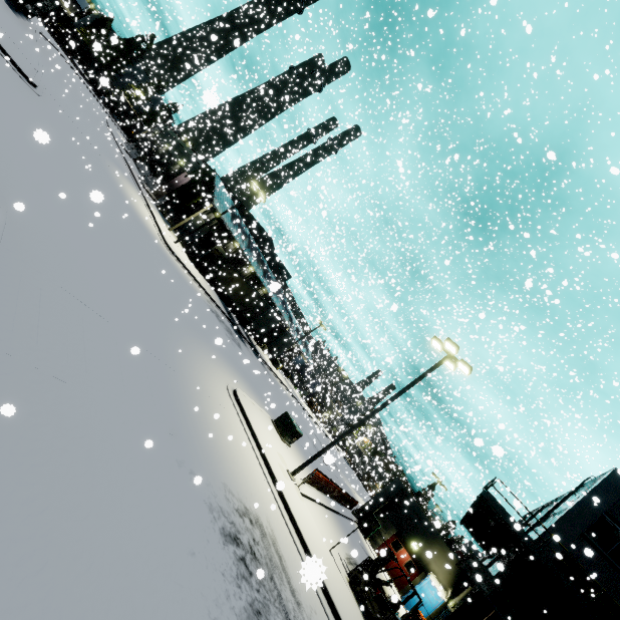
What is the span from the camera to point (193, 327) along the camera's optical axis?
1720 cm

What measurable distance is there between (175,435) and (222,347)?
535 inches

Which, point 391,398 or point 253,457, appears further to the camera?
point 391,398

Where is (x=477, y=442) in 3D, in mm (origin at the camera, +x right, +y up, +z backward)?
(3341, -2666, -6423)

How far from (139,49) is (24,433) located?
10624 centimetres

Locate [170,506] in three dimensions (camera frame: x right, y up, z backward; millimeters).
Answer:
(-2668, -3728, -6095)

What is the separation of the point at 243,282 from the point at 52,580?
34.9m

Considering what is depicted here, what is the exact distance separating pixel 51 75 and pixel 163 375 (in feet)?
111

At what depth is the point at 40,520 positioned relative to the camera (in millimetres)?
3766

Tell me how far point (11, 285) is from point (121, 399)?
2.94 metres

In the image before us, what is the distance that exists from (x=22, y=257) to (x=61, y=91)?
30643 mm

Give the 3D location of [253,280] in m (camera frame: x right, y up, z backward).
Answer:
(-8.92, 4.62, -50.16)

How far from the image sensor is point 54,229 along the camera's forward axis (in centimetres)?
911

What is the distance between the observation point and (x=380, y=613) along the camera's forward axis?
12.2 metres

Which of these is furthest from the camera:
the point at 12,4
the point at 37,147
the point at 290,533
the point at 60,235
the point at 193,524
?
the point at 12,4

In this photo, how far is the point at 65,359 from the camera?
19.6 ft

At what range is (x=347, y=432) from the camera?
15.5 m

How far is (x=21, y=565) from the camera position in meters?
3.31

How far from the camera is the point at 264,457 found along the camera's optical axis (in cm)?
1335

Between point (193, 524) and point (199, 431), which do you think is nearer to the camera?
point (193, 524)

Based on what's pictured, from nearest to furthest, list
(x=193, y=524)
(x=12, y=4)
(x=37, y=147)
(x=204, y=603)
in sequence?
(x=204, y=603) < (x=193, y=524) < (x=37, y=147) < (x=12, y=4)

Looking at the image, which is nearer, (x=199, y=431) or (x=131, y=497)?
(x=131, y=497)

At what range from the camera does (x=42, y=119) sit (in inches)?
612
